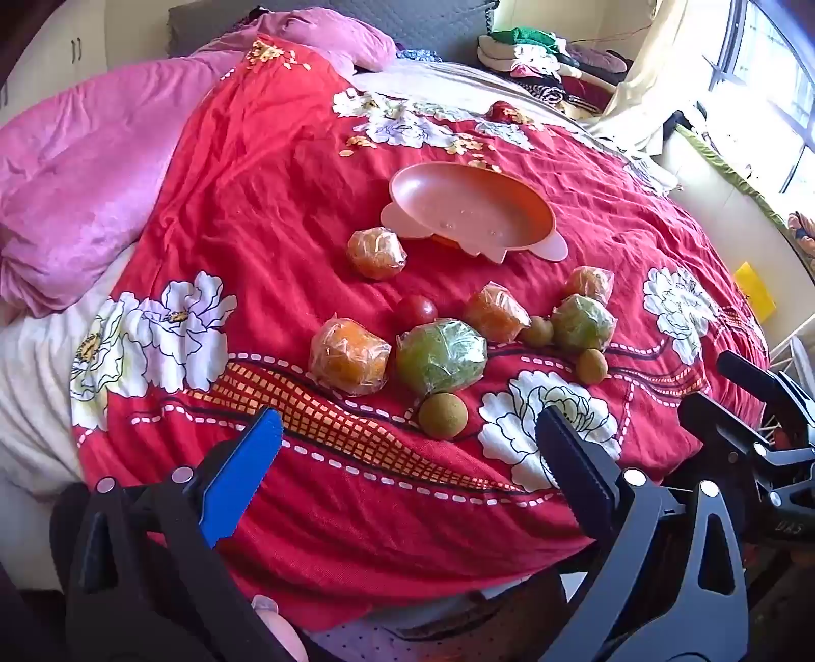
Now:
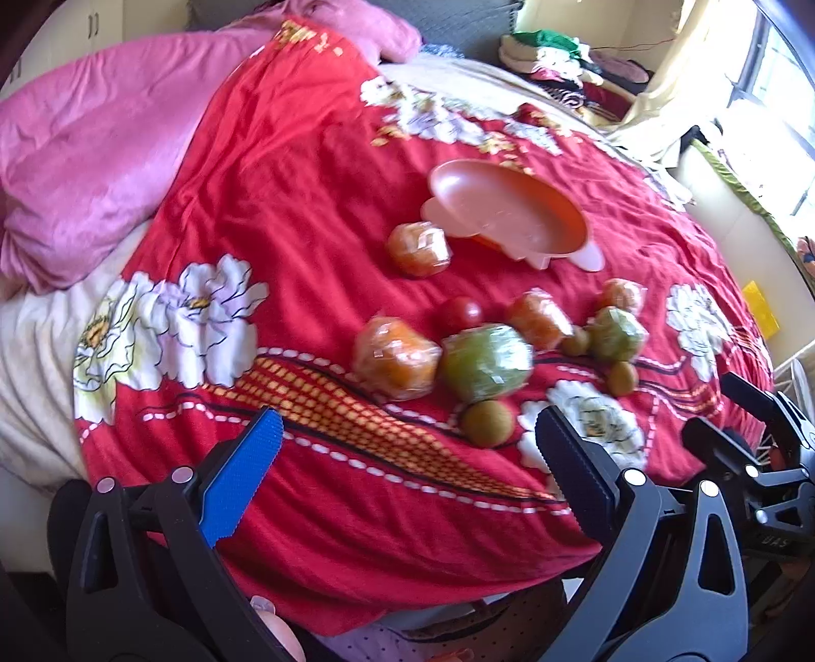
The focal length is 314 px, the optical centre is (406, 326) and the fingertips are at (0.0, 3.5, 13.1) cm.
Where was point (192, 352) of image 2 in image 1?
[173, 361]
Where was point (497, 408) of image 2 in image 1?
[450, 400]
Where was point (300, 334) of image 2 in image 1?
[264, 339]
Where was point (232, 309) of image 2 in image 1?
[206, 321]
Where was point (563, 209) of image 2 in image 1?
[528, 203]
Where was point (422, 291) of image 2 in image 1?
[380, 292]
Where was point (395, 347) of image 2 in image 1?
[344, 345]
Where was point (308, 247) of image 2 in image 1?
[273, 259]
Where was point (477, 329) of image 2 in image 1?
[429, 324]
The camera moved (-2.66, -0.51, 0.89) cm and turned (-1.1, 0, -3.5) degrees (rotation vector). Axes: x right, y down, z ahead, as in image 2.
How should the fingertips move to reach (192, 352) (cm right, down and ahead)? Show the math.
In image 1: (173, 361)
Lens distortion: too large to triangulate
Depth by eye ≈ 15.1 cm
Right of the camera ≈ -12.4 cm
Down from the camera ≈ 1.5 cm
From the fingertips = (right, down, depth) − fingertips = (-12.4, 1.5, 15.1) − (0.0, 3.5, 13.1) = (-12.4, -2.0, 2.0) cm
Would the fingertips close on that exact spot? no
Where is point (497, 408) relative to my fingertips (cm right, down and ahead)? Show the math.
In image 1: (450, 400)
Lens distortion: small
With the camera's turn undone = (450, 400) rotated by (1.1, 0, 3.5) degrees = (445, 396)
Shift in x = 445 − 497 = -52 px
Pixels from centre = 445 − 406 = 39 px
Depth = (focal length × move right − pixels from centre × move ahead) ÷ shift = (314 × (-2.66) − 39 × 0.89) ÷ (-52) = (-835.24 − 34.71) ÷ (-52) = -869.95 ÷ (-52) = 16.7 cm
Right of the camera ≈ 5.1 cm
Down from the camera ≈ 4.6 cm
From the fingertips = (right, down, depth) − fingertips = (5.1, 4.6, 16.7) − (0.0, 3.5, 13.1) = (5.1, 1.1, 3.6) cm
Would the fingertips close on that exact spot? no
